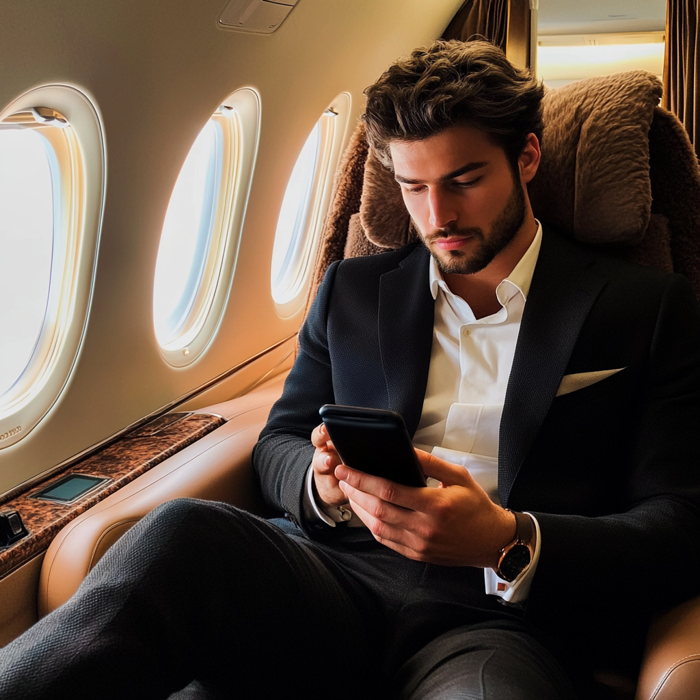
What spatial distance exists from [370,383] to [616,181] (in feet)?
2.08

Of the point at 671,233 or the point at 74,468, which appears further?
the point at 74,468

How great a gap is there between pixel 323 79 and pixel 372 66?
425 mm

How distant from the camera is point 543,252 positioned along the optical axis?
4.72 ft

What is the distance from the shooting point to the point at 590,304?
1.32 m

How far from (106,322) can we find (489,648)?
4.71 feet

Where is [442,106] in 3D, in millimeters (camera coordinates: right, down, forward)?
(167, -438, 1299)

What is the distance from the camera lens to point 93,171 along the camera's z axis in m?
1.79

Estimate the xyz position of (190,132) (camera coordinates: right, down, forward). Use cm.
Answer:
(-45, -62, 205)

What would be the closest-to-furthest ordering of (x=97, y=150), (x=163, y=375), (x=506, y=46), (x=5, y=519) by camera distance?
(x=5, y=519), (x=97, y=150), (x=163, y=375), (x=506, y=46)

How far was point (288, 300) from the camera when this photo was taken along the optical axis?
3.54 metres

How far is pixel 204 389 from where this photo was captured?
2.71 metres

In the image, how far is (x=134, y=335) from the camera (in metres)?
2.20

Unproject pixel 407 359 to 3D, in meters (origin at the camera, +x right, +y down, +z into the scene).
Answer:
(0.11, 0.02, 1.41)

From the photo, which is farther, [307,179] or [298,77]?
[307,179]

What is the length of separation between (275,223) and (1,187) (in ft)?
4.19

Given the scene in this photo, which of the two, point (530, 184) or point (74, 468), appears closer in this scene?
point (530, 184)

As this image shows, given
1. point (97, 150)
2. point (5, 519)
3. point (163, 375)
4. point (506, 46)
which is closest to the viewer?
point (5, 519)

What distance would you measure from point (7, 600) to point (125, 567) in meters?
0.56

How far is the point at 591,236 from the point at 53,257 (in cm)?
134

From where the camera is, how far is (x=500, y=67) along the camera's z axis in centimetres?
138

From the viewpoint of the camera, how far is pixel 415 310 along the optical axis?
1.46 metres

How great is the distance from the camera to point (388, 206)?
164 cm
